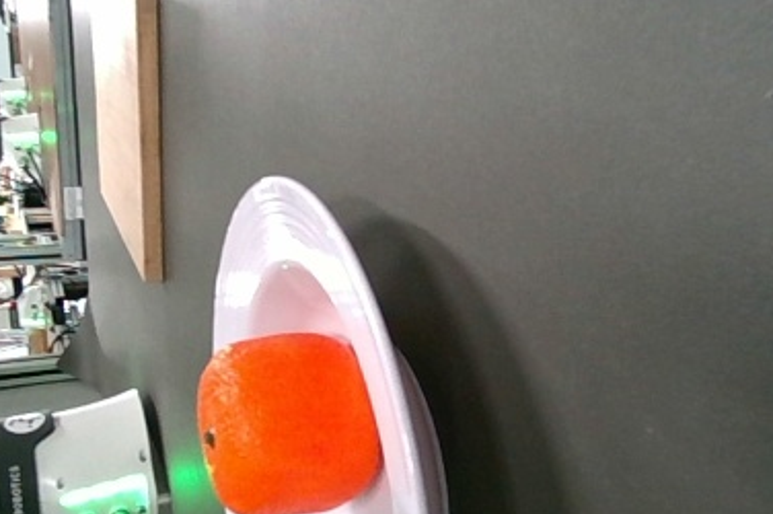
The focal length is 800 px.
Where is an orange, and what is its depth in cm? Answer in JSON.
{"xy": [292, 422], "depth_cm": 25.6}
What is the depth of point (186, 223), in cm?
58.7
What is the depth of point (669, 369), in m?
0.163
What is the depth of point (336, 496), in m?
0.271
